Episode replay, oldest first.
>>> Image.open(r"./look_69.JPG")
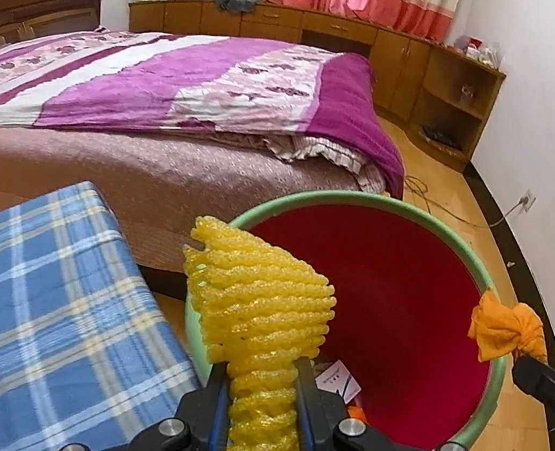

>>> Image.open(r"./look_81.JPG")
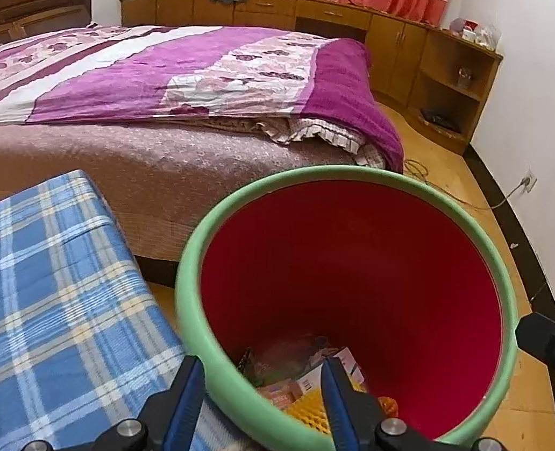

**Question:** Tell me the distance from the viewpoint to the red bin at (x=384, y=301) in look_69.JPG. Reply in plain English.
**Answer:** 33.7 cm.

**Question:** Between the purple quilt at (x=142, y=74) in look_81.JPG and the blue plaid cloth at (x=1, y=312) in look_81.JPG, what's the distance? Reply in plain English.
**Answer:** Around 72.0 cm.

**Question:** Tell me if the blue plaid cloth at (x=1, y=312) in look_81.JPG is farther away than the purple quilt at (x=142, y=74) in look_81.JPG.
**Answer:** no

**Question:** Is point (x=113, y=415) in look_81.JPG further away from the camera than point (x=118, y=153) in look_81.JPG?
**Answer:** no

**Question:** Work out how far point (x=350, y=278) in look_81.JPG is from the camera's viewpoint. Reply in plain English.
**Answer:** I'd estimate 34.6 cm.

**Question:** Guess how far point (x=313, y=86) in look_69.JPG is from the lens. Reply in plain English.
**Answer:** Depth: 94.3 cm.

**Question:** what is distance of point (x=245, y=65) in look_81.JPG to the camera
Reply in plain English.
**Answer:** Estimated at 88.7 cm.

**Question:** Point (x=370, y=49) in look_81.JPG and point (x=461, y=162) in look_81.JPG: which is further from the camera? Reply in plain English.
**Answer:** The more distant is point (x=370, y=49) in look_81.JPG.

